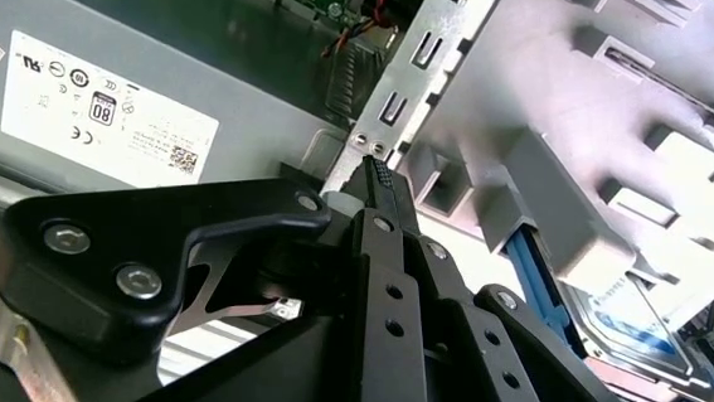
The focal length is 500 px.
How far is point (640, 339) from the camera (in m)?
0.281
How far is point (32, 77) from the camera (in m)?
0.182
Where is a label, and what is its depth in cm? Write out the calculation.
Location: (67, 106)
Opposite edges: (6, 79), (203, 166)
Apparent size = sqrt((203 - 6)^2 + (166 - 79)^2) = 215 px
Physical size ≈ 7.8 cm
Depth = focal length * physical size / apparent size = 500 * 7.8 / 215 = 18.1 cm
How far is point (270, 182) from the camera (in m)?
0.115
